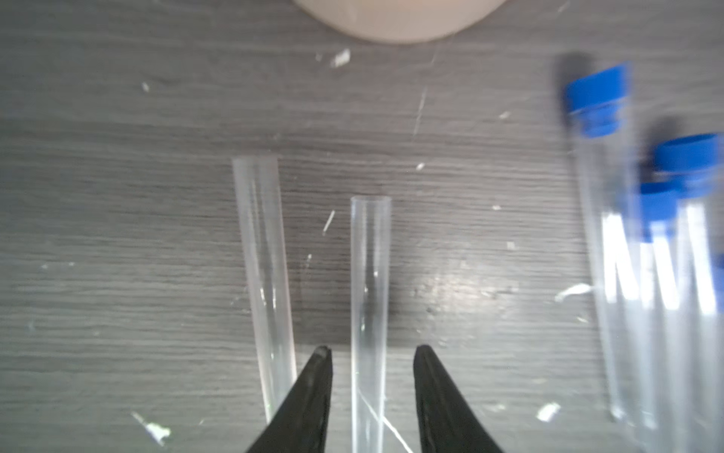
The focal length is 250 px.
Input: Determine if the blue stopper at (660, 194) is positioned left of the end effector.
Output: No
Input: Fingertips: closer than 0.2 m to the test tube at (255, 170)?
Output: Yes
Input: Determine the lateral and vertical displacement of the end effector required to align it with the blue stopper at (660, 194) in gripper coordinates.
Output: Right: 10.7 cm / up: 5.4 cm
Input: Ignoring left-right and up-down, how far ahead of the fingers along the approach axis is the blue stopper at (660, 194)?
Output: 2.4 cm
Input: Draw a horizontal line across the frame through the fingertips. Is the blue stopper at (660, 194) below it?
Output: No
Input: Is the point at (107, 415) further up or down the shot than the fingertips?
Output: Down
